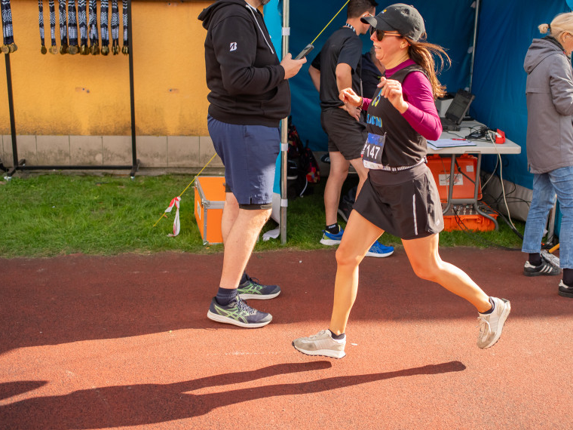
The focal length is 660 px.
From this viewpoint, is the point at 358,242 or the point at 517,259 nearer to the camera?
the point at 358,242

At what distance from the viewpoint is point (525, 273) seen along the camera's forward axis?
16.9 ft

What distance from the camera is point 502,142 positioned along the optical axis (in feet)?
20.1

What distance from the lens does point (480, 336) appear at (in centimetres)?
369

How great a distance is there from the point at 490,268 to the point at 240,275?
90.7 inches

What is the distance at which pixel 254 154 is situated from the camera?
13.0ft

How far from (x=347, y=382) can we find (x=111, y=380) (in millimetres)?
1231

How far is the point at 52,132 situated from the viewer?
28.5ft

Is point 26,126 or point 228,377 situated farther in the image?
point 26,126

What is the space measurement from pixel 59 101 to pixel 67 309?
4873mm

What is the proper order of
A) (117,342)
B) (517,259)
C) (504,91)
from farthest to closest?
(504,91)
(517,259)
(117,342)

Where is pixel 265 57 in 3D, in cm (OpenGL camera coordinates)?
(-12, 94, -397)

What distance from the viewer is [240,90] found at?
149 inches

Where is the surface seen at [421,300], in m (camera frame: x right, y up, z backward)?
(0.94, -0.60, -4.58)

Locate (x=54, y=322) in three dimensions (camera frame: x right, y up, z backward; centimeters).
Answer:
(-144, -67, -420)

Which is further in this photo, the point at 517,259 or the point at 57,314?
the point at 517,259

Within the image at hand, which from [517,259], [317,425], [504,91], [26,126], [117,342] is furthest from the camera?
[26,126]

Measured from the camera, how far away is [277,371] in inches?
141

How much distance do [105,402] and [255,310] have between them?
1212mm

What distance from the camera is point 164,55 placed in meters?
8.57

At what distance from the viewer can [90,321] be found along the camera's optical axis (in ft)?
13.8

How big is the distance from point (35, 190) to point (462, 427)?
5.91 metres

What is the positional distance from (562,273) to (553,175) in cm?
84
